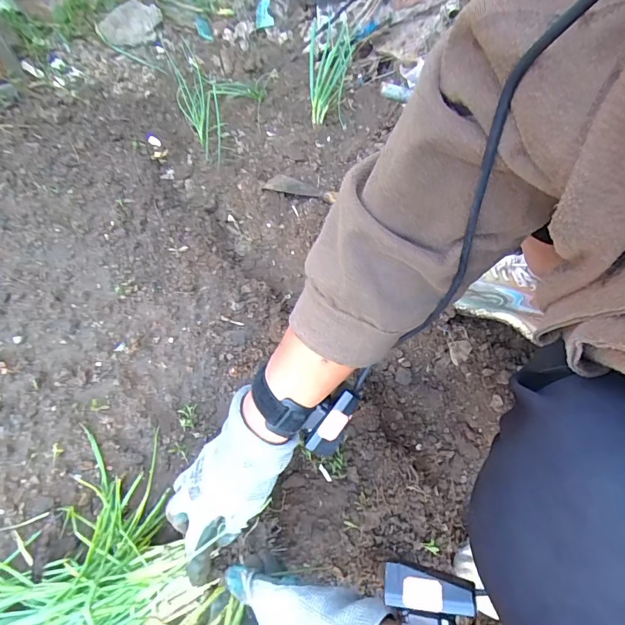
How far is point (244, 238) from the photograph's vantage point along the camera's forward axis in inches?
29.67

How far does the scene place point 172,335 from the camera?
0.65 m

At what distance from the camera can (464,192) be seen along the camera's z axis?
24.8cm

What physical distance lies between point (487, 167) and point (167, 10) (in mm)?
1129

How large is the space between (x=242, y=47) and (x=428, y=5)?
1.415 ft

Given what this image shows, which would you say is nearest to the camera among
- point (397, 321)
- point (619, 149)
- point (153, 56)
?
point (619, 149)

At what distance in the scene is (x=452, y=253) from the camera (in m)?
0.28

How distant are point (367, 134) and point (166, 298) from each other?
0.53 meters

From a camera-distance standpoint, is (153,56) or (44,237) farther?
(153,56)

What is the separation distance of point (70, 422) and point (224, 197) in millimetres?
449

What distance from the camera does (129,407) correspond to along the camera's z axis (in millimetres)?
595

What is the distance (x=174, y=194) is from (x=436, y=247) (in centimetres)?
64.8

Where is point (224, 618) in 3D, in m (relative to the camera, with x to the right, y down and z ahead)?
(-0.077, 0.269, 0.374)

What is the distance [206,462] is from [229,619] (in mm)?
134

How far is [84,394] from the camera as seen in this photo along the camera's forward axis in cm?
60.4

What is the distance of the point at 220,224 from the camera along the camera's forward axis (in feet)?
2.55

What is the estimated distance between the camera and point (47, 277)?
0.72m

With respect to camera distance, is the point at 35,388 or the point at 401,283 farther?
the point at 35,388

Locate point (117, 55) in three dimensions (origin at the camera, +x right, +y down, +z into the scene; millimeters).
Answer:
(-456, -601, 992)

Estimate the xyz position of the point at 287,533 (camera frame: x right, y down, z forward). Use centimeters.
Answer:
(-3.0, 26.4, 50.8)

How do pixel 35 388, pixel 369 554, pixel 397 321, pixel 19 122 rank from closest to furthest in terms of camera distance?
1. pixel 397 321
2. pixel 369 554
3. pixel 35 388
4. pixel 19 122

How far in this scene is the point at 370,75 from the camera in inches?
38.35

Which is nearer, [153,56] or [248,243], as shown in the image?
[248,243]
